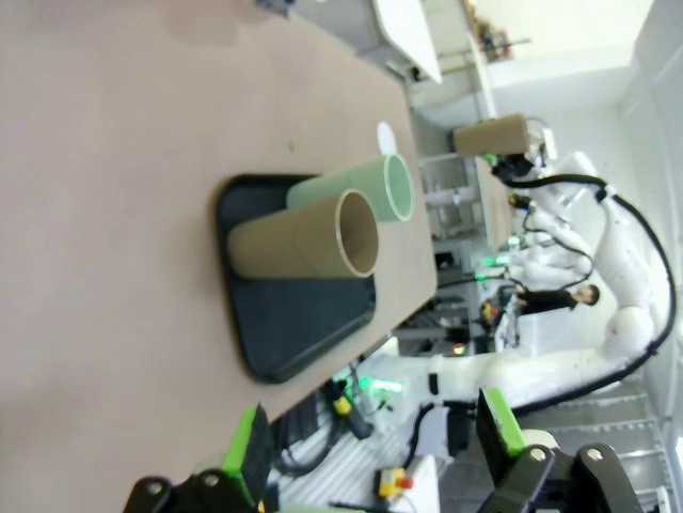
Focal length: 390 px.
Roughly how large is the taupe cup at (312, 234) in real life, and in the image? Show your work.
Physical size ≈ 16.8 cm
Edge pixels: (227, 237), (376, 232)
Size in the image = √((376 - 227)² + (237 - 232)²) = 149 px
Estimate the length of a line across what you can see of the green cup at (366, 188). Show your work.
Physical size ≈ 16.9 cm
Edge pixels: (290, 188), (413, 188)
Size in the image = 413 - 290 = 123 px
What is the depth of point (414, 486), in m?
1.02
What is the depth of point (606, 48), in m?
2.81
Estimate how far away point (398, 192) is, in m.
0.52
